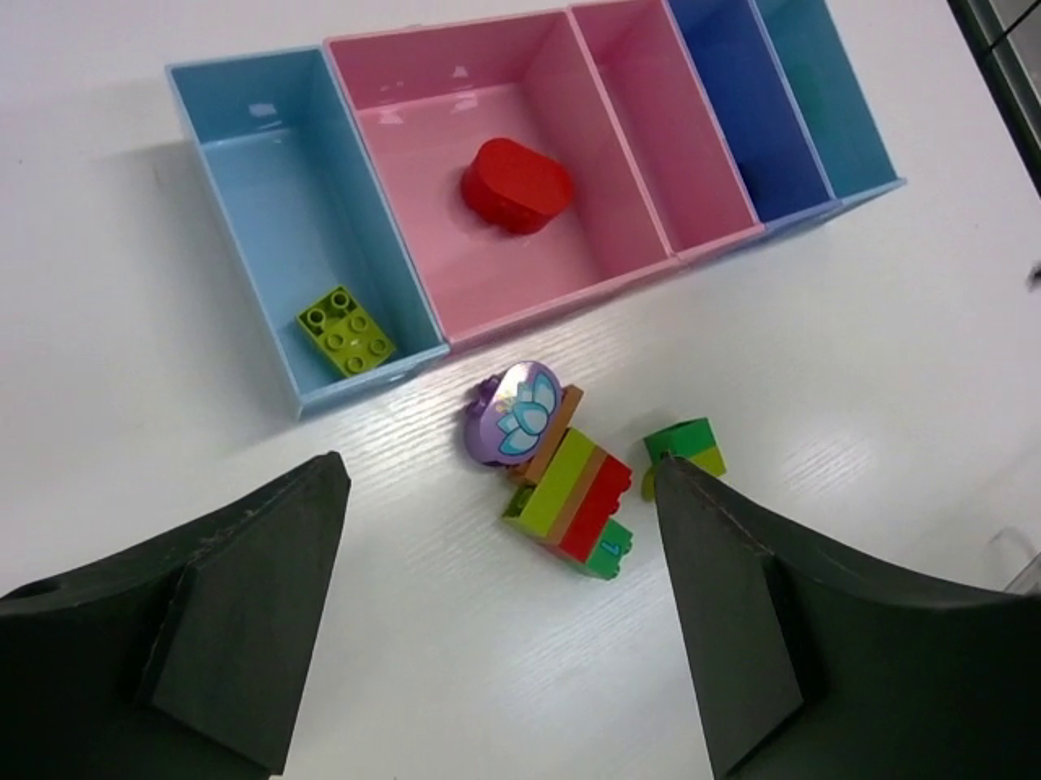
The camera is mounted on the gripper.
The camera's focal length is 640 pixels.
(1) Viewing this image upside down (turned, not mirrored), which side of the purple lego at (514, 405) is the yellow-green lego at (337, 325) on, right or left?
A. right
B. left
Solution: A. right
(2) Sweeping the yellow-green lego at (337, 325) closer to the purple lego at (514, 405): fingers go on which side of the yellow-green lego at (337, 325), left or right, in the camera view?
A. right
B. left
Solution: B. left
